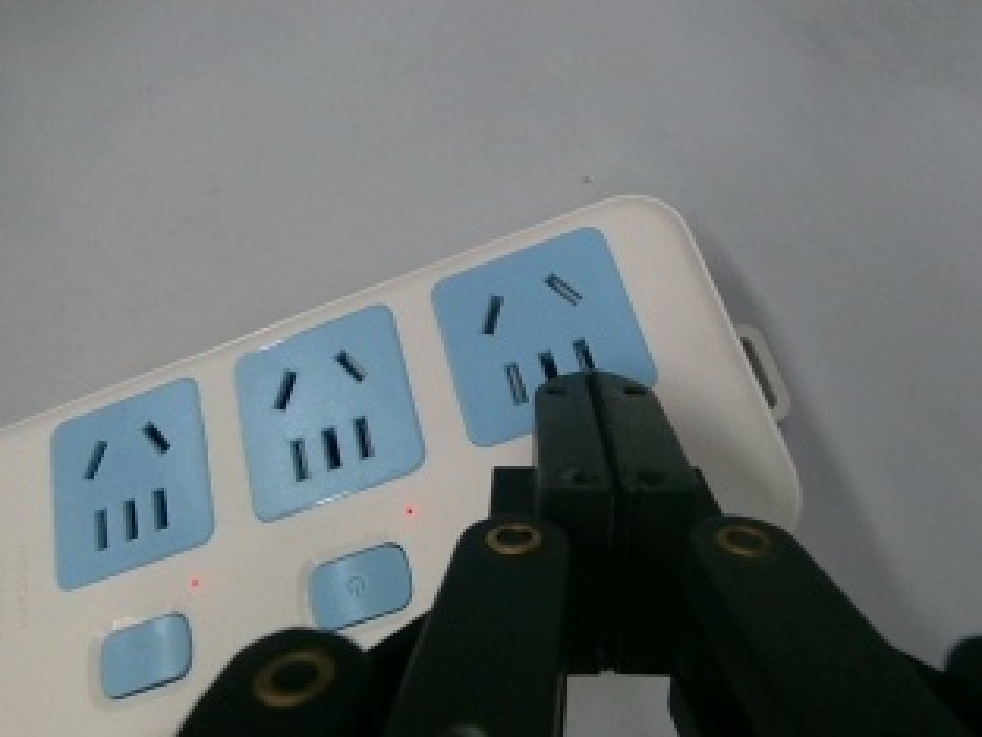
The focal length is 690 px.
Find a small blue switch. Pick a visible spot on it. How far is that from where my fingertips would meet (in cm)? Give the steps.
Where the fingertips would meet: at (572, 417), depth: about 11.2 cm
Small blue switch: at (363, 581), depth: about 11.5 cm
Ahead = object depth - fingertip depth = 11.5 - 11.2 = 0.3 cm
Right of the fingertips: about -3.5 cm
Down from the fingertips: about 2.8 cm
Total distance = sqrt(ahead^2 + right^2 + down^2) = sqrt(0.3^2 + (-3.5)^2 + 2.8^2) = 4.5 cm
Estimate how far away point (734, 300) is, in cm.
14.7
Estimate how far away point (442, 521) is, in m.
0.115
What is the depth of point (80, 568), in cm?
12.8
